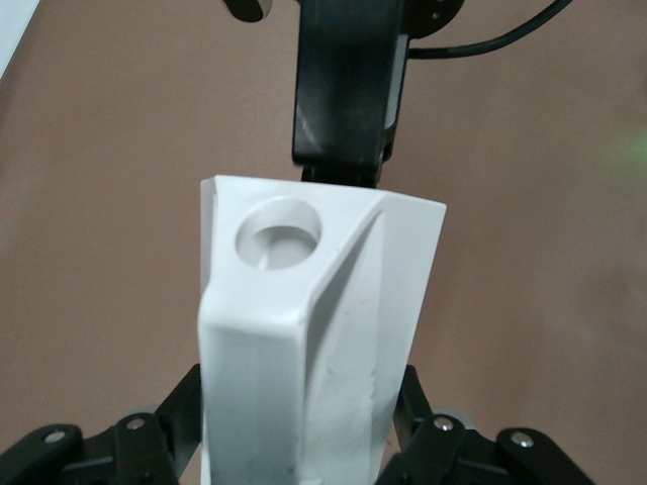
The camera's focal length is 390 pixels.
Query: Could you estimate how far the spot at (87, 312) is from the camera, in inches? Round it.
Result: 21 inches
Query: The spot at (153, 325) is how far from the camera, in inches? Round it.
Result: 21 inches
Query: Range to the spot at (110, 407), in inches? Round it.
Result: 20 inches
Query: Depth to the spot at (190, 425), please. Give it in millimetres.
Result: 136 millimetres
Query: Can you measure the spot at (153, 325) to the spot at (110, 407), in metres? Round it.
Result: 0.12 metres
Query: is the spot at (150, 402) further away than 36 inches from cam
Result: No
